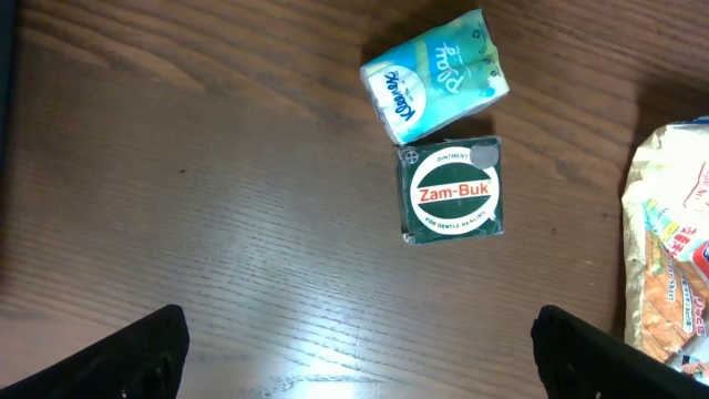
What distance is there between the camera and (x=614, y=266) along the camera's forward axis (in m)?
0.265

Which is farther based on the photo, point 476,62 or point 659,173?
point 659,173

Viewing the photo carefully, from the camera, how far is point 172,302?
0.257 m

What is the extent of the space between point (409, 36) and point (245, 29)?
103mm

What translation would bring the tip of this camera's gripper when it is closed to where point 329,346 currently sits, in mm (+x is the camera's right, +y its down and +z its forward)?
(-20, 75, 173)

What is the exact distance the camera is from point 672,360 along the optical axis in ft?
0.907

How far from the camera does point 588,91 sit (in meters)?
0.239

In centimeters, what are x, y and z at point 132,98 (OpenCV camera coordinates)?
(-14.4, -6.6, 22.9)

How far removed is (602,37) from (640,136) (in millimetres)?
74

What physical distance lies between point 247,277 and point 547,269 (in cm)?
21.8

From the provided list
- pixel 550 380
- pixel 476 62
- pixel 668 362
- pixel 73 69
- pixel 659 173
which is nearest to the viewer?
pixel 550 380

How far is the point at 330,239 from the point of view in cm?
25.2

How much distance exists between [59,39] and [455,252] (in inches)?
11.49

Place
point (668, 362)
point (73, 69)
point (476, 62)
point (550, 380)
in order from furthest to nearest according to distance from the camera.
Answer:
point (668, 362)
point (73, 69)
point (476, 62)
point (550, 380)

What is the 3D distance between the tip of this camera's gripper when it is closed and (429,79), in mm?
153

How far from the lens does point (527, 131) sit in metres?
0.242

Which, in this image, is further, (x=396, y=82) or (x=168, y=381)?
(x=396, y=82)

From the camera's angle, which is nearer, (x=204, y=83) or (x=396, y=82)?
(x=396, y=82)

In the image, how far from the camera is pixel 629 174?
9.84 inches

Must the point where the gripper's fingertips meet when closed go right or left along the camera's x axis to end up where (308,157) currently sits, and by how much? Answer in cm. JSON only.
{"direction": "left", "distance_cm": 3.2}

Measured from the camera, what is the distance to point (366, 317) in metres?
0.265

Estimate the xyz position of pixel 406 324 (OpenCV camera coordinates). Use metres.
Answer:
(0.036, 0.092, 0.268)

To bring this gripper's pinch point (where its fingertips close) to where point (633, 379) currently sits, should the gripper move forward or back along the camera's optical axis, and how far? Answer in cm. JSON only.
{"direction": "back", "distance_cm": 3.4}

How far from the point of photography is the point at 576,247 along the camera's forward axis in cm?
26.1

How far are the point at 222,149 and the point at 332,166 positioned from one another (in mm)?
74

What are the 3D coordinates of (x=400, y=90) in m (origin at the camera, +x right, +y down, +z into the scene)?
(0.024, -0.063, 0.204)

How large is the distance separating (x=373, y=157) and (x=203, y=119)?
11.4cm
